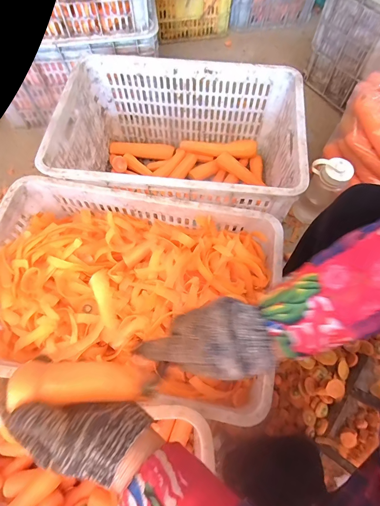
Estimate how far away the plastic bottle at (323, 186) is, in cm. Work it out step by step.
Edges: (338, 157), (306, 223)
Actual size ≈ 19.0 cm
Size in the image = √((338 − 306)² + (223 − 157)²) = 73 px
Focal length ≈ 290 px
Depth = focal length × actual size / size in the image = 290 × 19.0 / 73 = 75.5 cm
